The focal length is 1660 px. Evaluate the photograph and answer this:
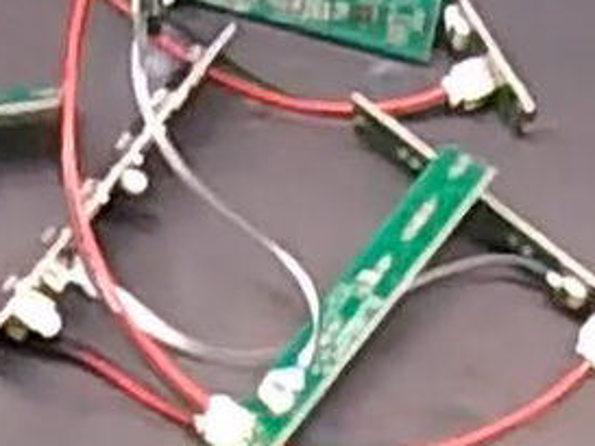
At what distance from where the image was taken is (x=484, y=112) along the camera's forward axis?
35.2 cm

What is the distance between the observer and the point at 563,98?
0.352 meters

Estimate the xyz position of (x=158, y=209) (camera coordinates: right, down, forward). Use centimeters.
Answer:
(-2.9, -0.3, 35.2)

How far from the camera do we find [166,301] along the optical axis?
13.45 inches

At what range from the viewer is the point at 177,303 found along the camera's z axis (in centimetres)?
34.2

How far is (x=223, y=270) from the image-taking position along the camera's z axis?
0.347 metres

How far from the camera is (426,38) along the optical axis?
1.163 ft

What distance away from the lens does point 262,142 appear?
0.355m

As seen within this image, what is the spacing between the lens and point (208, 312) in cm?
34.1

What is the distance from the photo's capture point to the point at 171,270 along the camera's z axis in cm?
34.6

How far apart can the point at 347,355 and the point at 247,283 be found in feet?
0.118

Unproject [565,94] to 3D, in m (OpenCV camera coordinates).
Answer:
(0.057, -0.028, 0.352)

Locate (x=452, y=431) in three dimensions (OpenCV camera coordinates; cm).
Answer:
(3.1, 4.2, 33.1)
